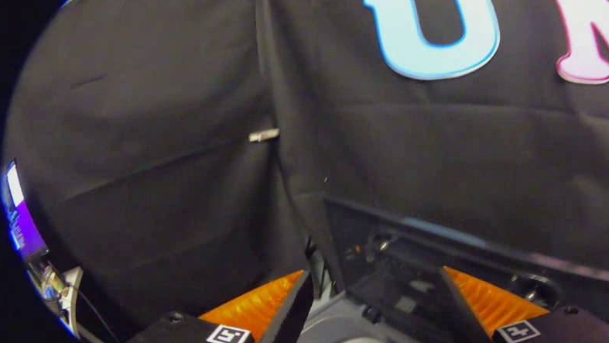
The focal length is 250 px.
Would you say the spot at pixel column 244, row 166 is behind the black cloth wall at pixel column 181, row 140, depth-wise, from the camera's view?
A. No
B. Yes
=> B
